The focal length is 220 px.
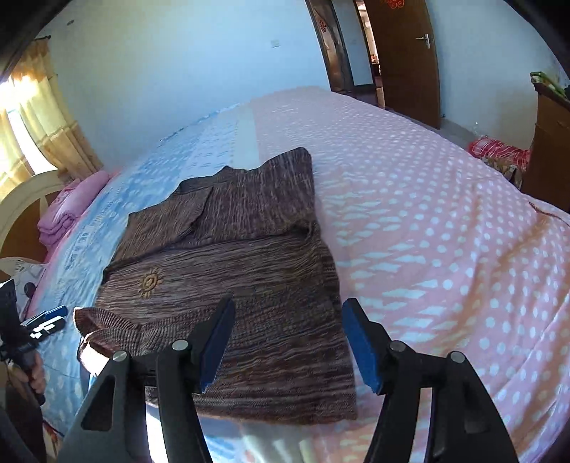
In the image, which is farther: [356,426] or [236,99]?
[236,99]

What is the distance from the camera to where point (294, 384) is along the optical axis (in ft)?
0.47

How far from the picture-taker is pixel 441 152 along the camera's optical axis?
0.976 feet

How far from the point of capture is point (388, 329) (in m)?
0.16

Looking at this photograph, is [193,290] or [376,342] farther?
[193,290]

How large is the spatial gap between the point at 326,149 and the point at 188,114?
216.7 cm

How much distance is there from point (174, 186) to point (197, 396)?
475 mm

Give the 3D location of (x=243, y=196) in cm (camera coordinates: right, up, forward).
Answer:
(-7.1, 7.9, 34.0)

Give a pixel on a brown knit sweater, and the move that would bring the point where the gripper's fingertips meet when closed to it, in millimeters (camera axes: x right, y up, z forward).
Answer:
[249, 271], offset (-42, 9, 107)

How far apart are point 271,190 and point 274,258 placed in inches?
4.78

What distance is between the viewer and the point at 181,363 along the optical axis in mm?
63

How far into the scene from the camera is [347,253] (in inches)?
8.71

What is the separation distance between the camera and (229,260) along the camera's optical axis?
259mm

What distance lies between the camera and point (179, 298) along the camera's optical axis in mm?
240

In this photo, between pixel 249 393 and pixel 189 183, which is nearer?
pixel 249 393

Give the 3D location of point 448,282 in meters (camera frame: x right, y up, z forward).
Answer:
(0.151, -0.034, 0.165)

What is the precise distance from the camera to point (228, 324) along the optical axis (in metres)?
0.10

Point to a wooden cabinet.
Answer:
(552, 142)

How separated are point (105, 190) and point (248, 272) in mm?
1239

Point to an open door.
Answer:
(403, 53)
